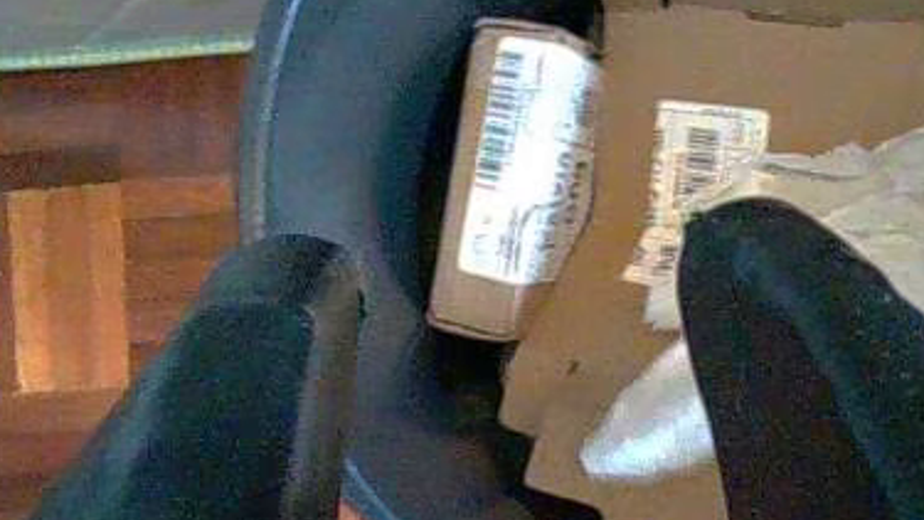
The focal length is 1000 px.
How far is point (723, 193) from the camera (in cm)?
39.6
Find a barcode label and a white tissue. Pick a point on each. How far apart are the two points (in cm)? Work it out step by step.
Barcode label: at (528, 203), depth ≈ 40.5 cm
White tissue: at (912, 203), depth ≈ 36.8 cm
Difference across the image ≈ 14.2 cm
Depth difference = 40.5 − 36.8 = 3.7 cm
Distance = √(difference across the image² + depth difference²) = √(14.2² + 3.7²) = 14.7 cm
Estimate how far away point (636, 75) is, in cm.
41.3
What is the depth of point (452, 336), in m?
0.422
